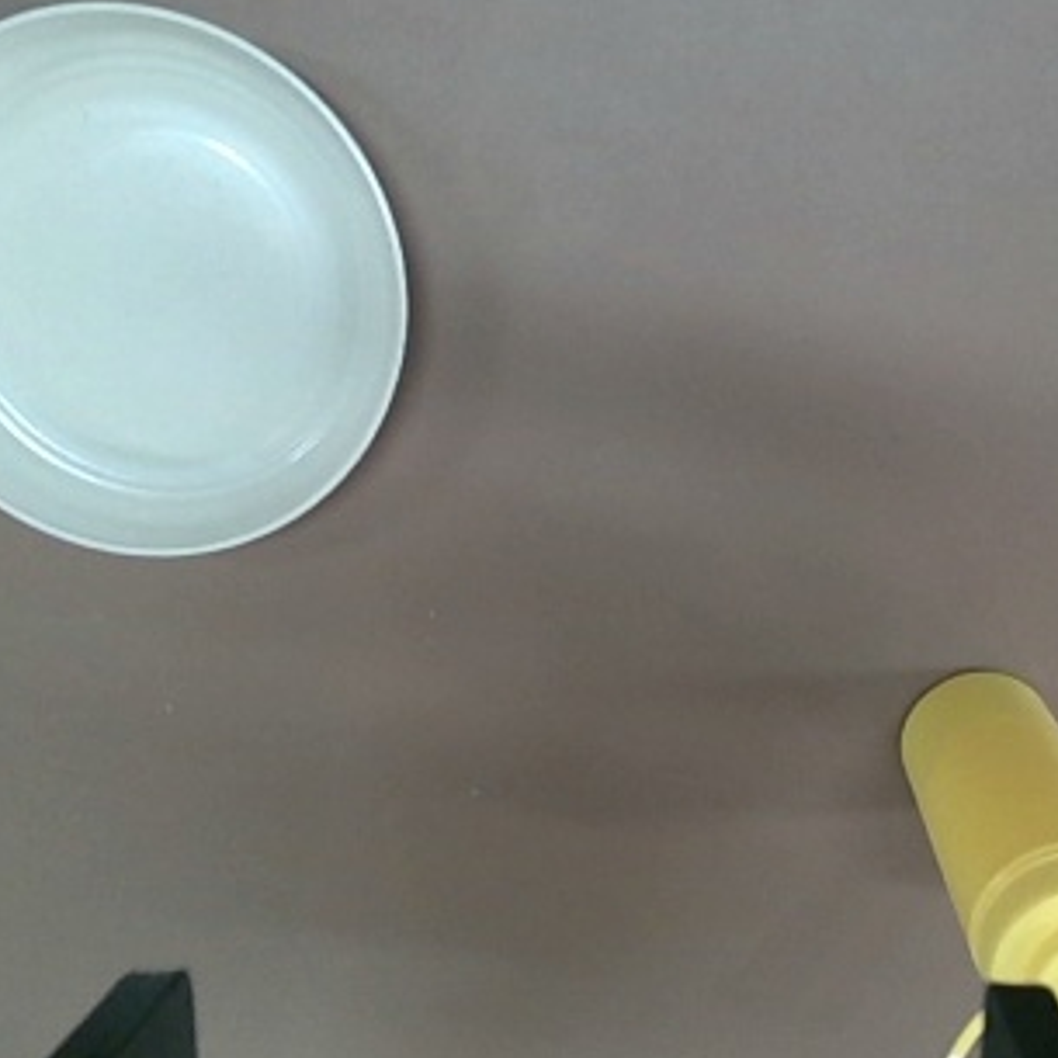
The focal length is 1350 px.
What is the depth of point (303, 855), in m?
0.579
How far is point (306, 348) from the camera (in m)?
0.506
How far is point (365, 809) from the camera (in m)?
0.573
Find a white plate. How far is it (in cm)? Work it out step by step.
Position in the image: (130, 258)
Edges: (130, 5), (130, 553)
Size in the image = 553 - 5 = 548 px
Physical size ≈ 19.9 cm
Distance = focal length * physical size / size in the image = 1350 * 19.9 / 548 = 49.0 cm
